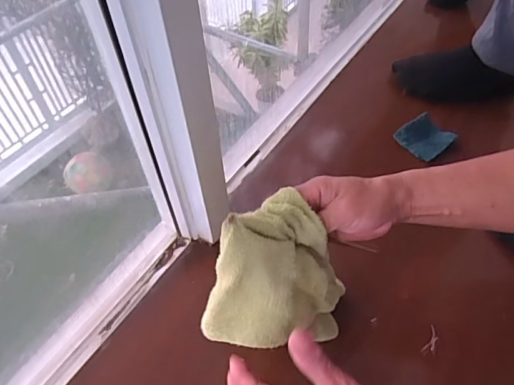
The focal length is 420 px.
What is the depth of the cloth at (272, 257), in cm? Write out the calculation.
Opposite edges: (278, 189), (278, 347)
Physical size ≈ 13.2 cm
Size in the image = 347 - 189 = 158 px
Distance from the camera = focal length × physical size / size in the image = 420 × 13.2 / 158 = 35.1 cm
